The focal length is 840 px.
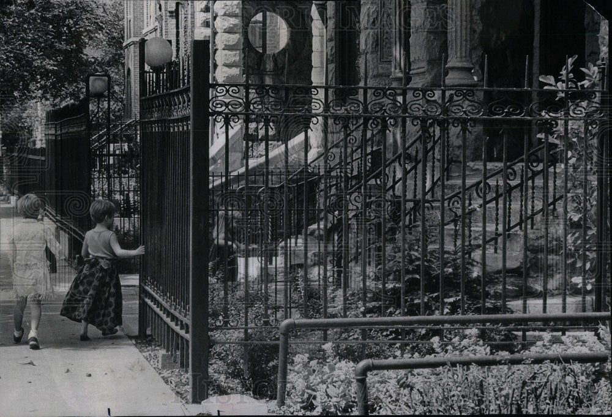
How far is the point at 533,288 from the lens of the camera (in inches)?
308

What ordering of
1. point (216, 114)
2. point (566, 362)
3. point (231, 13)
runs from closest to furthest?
point (566, 362) < point (216, 114) < point (231, 13)

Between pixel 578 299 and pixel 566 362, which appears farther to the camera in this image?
pixel 578 299

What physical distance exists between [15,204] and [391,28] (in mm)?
6665

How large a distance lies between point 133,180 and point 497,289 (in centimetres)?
1304

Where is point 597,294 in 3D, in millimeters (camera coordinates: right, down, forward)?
(2197, 647, 6320)

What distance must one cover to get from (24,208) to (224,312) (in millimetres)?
2783

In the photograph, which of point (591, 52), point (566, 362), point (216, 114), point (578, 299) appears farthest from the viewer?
point (591, 52)

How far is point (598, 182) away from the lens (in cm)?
639

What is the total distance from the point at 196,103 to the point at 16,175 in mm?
11314

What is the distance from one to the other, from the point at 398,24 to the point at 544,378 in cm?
971

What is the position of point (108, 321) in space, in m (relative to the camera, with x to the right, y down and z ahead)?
(-1.86, 1.07, 7.89)

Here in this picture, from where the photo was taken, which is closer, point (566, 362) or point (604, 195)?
point (566, 362)

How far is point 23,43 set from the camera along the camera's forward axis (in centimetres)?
2189

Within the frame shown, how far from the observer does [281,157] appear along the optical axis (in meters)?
14.9

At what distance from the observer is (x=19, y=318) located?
772 cm

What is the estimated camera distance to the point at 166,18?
93.5 ft

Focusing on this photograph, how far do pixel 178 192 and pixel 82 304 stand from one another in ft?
6.27

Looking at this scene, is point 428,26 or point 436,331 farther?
point 428,26

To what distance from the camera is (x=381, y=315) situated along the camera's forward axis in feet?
21.4

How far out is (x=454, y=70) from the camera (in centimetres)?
1094

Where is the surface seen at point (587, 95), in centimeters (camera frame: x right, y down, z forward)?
(217, -87, 644)

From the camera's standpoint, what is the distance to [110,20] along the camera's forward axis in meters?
32.6
